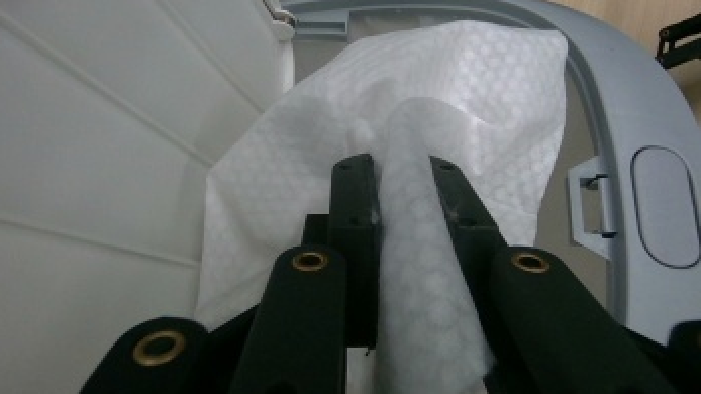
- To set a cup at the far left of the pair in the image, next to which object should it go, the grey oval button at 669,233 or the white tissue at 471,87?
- the white tissue
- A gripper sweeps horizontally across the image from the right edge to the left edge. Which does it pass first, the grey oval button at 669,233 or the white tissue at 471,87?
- the grey oval button
